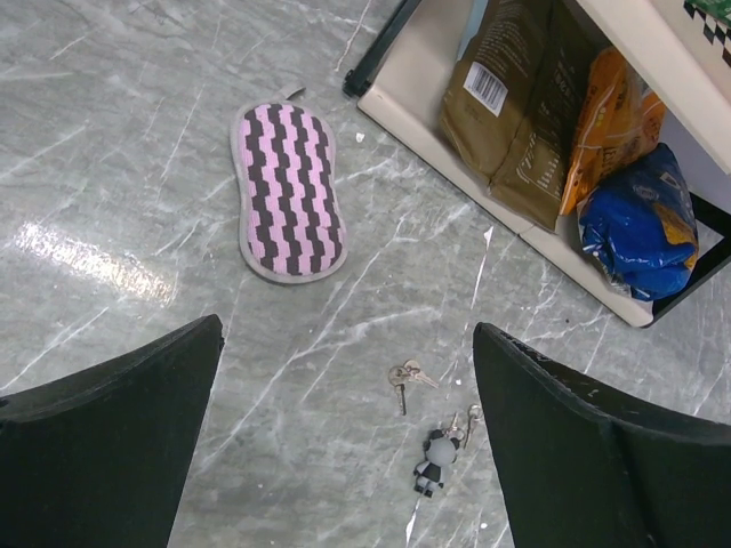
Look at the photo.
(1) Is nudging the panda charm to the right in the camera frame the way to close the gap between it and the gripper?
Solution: no
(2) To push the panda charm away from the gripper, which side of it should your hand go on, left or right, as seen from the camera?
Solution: left
